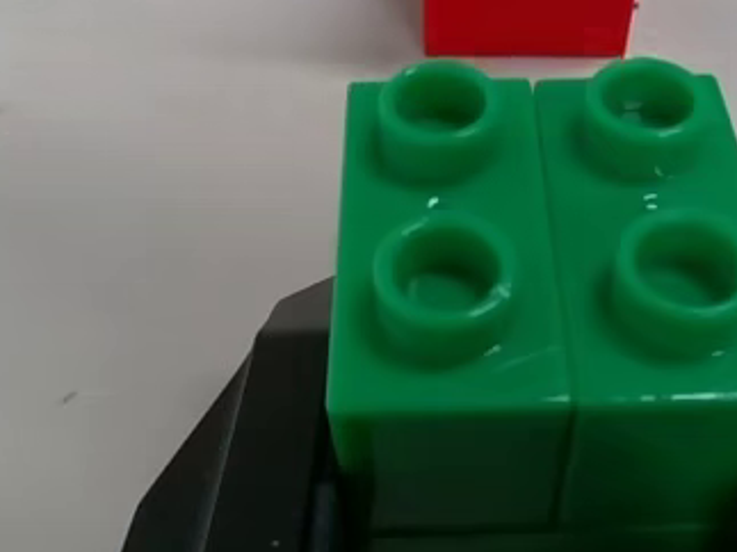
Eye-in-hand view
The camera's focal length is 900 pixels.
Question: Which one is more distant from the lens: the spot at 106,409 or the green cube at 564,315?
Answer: spot at 106,409

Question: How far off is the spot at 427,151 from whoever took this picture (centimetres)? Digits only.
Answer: 7.2

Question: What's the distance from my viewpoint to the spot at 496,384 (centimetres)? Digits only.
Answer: 6.2

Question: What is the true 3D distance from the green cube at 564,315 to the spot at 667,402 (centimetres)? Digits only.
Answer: 1.0

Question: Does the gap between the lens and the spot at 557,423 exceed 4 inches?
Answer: no

